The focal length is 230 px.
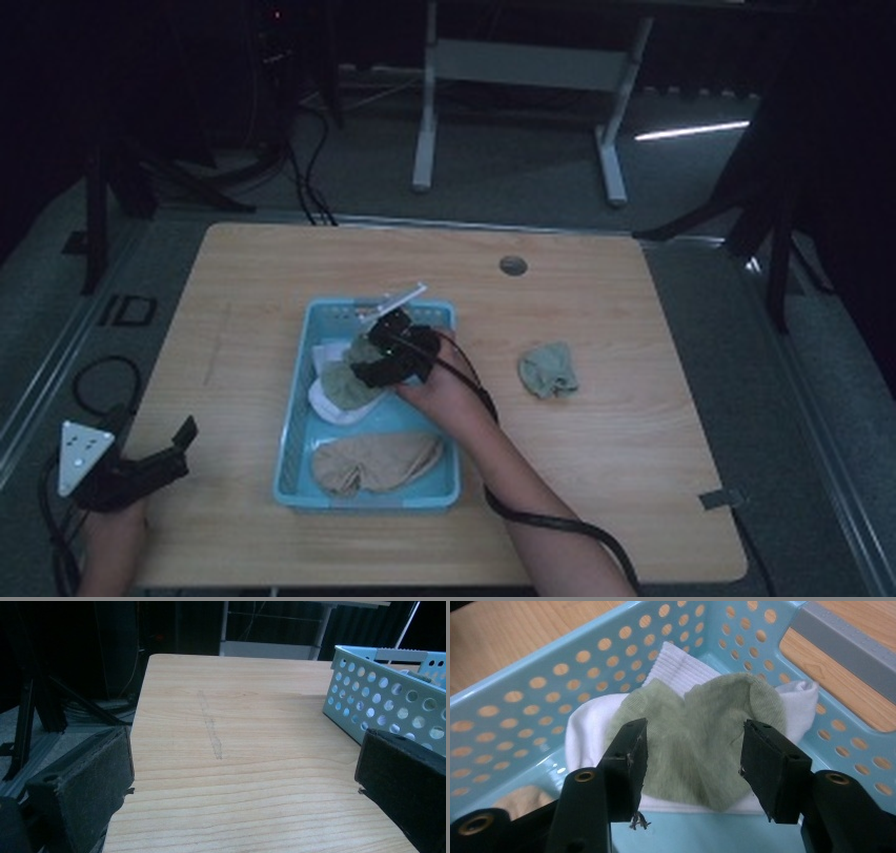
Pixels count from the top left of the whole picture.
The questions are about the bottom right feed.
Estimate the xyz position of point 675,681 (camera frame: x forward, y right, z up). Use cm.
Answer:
(17.7, 0.2, 3.5)

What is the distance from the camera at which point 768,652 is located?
15.9 cm

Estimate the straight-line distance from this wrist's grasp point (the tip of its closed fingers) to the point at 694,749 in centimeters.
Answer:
3.4

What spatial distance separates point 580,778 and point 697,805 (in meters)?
0.10

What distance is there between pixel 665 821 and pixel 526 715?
0.12 meters

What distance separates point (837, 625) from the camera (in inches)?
4.65

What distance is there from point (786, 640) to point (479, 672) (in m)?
0.31

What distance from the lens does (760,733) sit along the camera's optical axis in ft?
0.28

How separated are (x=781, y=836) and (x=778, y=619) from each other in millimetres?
141

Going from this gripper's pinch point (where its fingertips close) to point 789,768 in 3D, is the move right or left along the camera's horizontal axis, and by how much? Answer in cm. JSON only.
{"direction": "right", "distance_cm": 2.6}

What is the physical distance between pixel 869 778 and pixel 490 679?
228 millimetres

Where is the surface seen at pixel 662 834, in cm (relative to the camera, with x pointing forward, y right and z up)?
(15.7, -0.7, -7.5)

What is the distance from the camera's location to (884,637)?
0.22m

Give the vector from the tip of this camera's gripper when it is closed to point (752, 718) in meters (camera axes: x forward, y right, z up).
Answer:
(0.023, 0.039, 0.012)

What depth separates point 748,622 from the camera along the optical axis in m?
0.16

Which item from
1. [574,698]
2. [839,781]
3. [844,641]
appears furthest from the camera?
[574,698]

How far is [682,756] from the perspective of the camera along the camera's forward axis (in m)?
0.15

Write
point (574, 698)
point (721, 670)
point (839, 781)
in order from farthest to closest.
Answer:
1. point (721, 670)
2. point (574, 698)
3. point (839, 781)

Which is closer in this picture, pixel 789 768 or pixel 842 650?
pixel 789 768

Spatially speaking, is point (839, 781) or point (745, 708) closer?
point (839, 781)

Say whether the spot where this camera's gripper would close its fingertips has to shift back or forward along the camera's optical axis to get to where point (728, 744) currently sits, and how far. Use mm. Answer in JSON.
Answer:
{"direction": "forward", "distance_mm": 28}

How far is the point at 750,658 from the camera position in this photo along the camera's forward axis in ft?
0.57

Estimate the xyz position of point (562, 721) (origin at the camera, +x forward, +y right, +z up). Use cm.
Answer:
(16.6, -8.0, 0.4)

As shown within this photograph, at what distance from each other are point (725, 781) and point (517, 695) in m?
0.13

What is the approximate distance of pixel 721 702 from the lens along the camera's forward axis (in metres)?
0.13

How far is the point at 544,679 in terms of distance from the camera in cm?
13.3

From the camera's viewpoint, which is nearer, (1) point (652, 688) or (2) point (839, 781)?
(2) point (839, 781)
